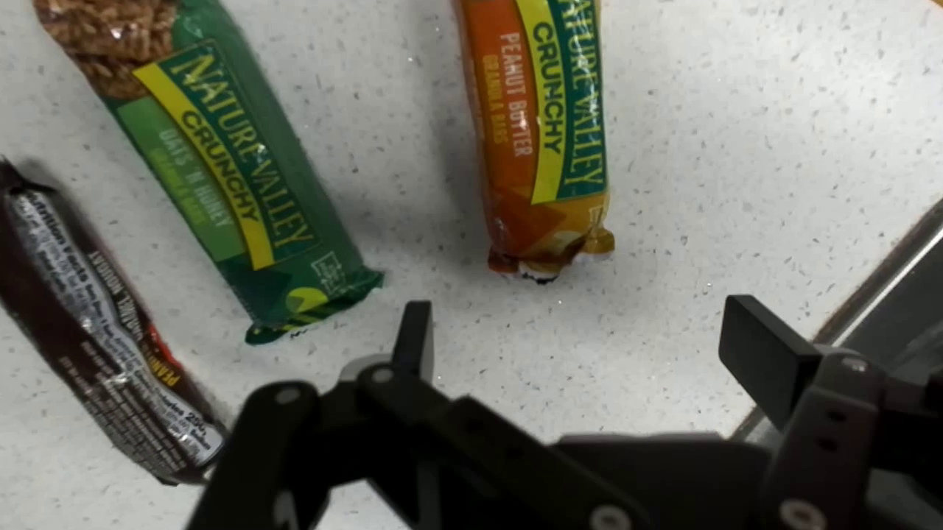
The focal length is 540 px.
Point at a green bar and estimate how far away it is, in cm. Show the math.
Position in the image: (235, 170)
Edge pixels: (155, 177), (276, 98)
Span in the image = √((276 − 155)² + (177 − 98)²) = 145 px
Actual span ≈ 4.3 cm
Depth = focal length × actual span / span in the image = 540 × 4.3 / 145 = 16.0 cm
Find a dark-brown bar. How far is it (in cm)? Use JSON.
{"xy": [95, 332], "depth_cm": 18.4}
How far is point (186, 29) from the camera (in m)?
0.15
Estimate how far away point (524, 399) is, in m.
0.23
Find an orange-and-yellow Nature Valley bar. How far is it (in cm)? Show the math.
Position in the image: (542, 132)
Edge pixels: (478, 143), (605, 134)
Span in the image = √((605 − 478)² + (143 − 134)²) = 127 px
Actual span ≈ 3.8 cm
Depth = focal length × actual span / span in the image = 540 × 3.8 / 127 = 16.2 cm
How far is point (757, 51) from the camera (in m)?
0.18
